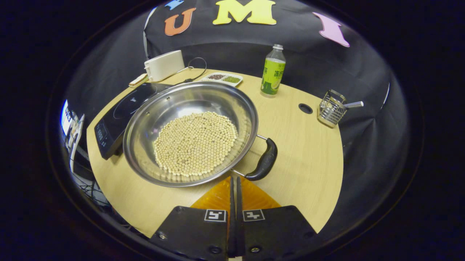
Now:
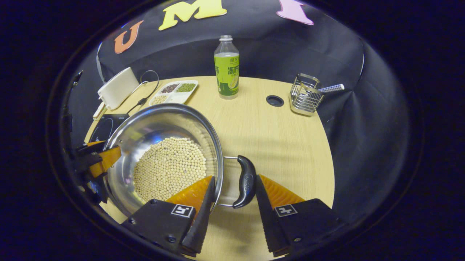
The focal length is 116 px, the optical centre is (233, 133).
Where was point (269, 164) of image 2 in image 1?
[291, 155]
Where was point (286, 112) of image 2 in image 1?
[313, 119]
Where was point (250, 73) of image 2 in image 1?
[288, 82]
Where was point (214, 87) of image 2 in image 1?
[257, 85]
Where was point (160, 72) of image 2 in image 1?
[208, 62]
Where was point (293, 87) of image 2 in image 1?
[323, 101]
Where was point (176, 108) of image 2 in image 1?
[227, 88]
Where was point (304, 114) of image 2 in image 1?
[328, 124]
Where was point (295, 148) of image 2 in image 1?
[314, 148]
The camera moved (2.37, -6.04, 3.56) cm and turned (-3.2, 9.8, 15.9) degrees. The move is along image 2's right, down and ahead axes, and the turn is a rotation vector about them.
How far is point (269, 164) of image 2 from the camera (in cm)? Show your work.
In image 1: (291, 155)
Lens distortion: too large to triangulate
Depth by eye: about 22.2 cm
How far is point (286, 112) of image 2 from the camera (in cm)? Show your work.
In image 1: (313, 119)
Lens distortion: too large to triangulate
Depth by eye: about 31.3 cm
